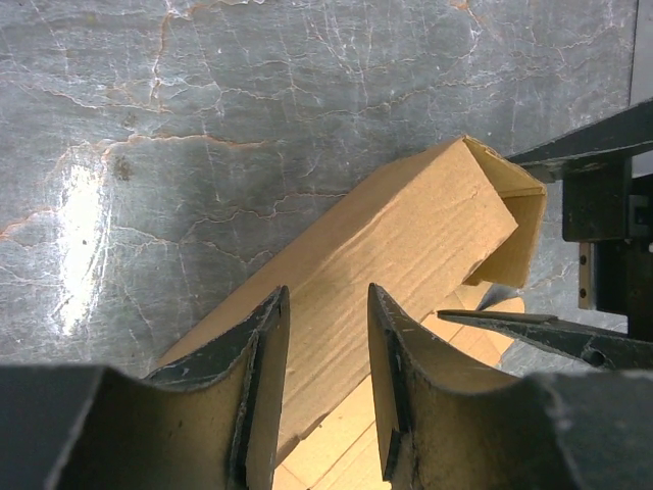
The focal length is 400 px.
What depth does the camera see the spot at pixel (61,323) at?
202 millimeters
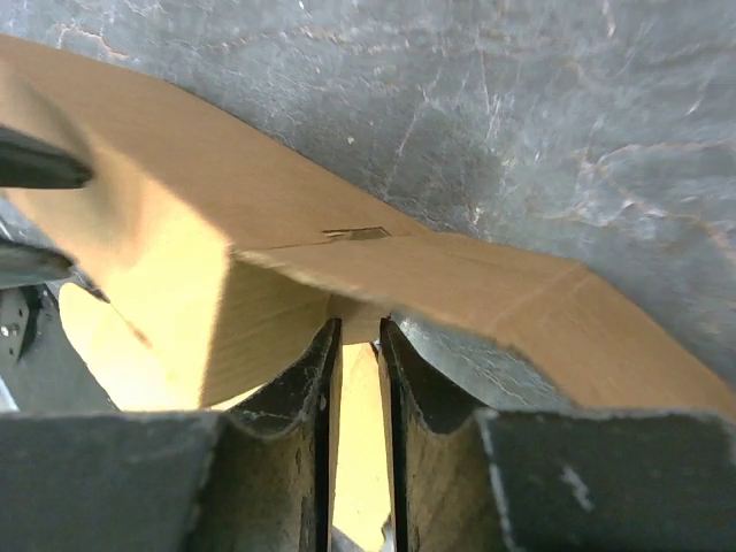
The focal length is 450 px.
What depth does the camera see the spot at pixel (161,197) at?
101 millimeters
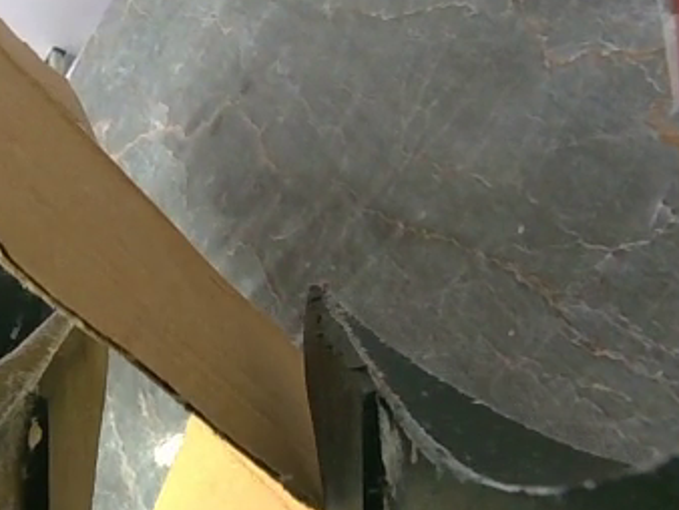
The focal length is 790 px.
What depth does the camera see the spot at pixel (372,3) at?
318 millimeters
